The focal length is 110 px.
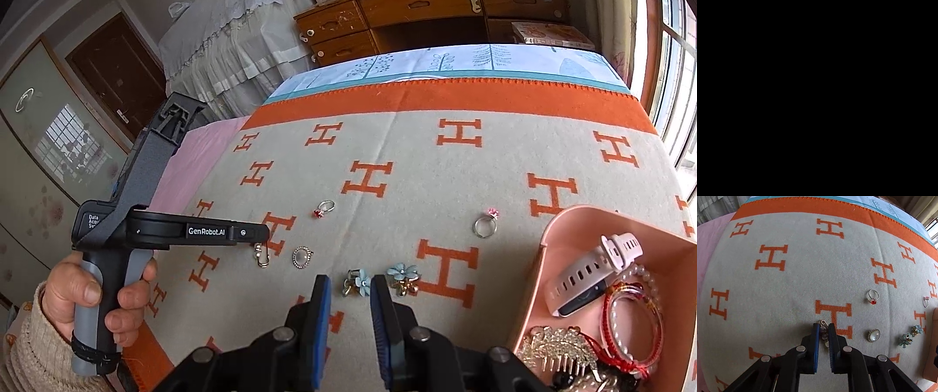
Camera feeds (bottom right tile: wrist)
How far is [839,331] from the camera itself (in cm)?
12.9

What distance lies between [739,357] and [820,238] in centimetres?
20.7

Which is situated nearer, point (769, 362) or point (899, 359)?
point (769, 362)

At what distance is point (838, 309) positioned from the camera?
0.14 m

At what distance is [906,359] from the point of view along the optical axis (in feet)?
0.40

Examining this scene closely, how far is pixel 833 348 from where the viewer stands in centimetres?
8.0

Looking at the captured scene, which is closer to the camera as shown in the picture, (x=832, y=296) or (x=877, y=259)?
(x=832, y=296)

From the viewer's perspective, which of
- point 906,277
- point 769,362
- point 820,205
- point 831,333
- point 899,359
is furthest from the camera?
point 820,205

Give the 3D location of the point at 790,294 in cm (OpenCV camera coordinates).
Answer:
(-3.3, 0.0, 13.6)

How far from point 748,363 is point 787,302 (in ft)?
0.33

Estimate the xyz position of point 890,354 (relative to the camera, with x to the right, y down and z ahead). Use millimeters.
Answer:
(107, 88, 124)

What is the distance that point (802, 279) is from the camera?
0.14 metres

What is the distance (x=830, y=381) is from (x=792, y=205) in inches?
12.36

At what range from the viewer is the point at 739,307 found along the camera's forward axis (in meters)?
0.13

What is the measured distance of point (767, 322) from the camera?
0.410 feet

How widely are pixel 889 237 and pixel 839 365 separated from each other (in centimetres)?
24.2

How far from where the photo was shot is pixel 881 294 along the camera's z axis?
0.475 feet

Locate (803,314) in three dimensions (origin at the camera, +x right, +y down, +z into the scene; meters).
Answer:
(-0.017, 0.024, 0.131)

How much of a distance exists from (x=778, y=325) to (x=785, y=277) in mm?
60

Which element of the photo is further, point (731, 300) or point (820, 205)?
point (820, 205)

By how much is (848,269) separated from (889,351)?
136mm

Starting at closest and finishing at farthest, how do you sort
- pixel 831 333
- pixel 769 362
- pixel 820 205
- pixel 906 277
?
pixel 769 362, pixel 831 333, pixel 906 277, pixel 820 205

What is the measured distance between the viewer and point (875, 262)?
15.8 cm
